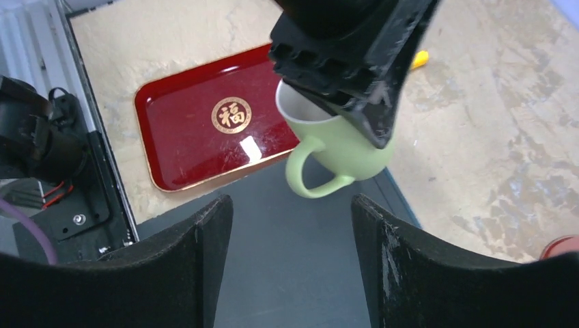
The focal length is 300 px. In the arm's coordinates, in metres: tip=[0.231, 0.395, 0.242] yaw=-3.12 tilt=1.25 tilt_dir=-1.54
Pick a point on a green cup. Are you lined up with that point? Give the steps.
Green cup: at (332, 141)
Spot straight below the gripper: (296, 241)
Offset right in the picture ≈ 0.028 m
Offset up in the picture ≈ 0.054 m
Picture right, in the arm's axes = (cos(yaw), sin(yaw)) = (cos(-3.12), sin(-3.12)) = (-1.000, -0.022)
Picture up, in the arm's axes = (-sin(yaw), cos(yaw)) = (0.022, -1.000)
Move = offset right * picture right + offset up * picture up = 0.028 * (-1.000, -0.022) + 0.054 * (0.022, -1.000) = (-0.027, -0.055) m
Target = tip + move = (0.231, 0.395) + (-0.027, -0.055) = (0.204, 0.340) m
Length of the move = sqrt((-0.027)^2 + (-0.055)^2) = 0.061 m
Lined up (within 0.02 m)? 0.061 >= 0.02, so no
